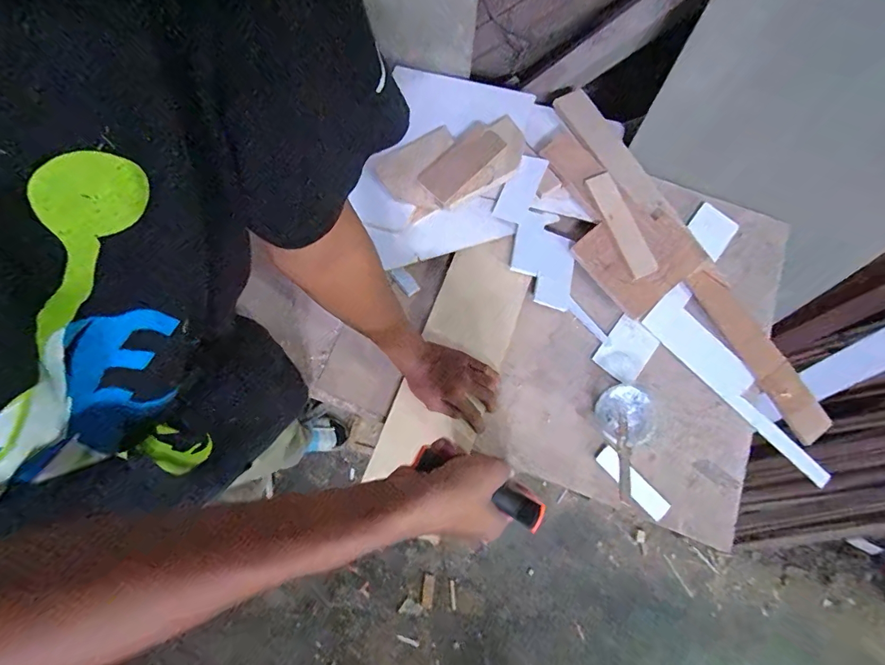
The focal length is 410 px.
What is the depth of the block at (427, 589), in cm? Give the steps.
Edge pixels: (430, 573), (425, 610)
Physical size ≈ 11.7 cm
Size in pixels = √((430 - 425)² + (610 - 573)²) = 37 px
Distance = focal length × physical size / size in pixels = 410 × 11.7 / 37 = 129.6 cm
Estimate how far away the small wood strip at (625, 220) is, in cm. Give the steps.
Edge pixels: (595, 176), (648, 275)
Physical size ≈ 17.9 cm
Size in pixels = √((648 - 595)² + (275 - 176)²) = 112 px
Distance = focal length × physical size / size in pixels = 410 × 17.9 / 112 = 65.5 cm
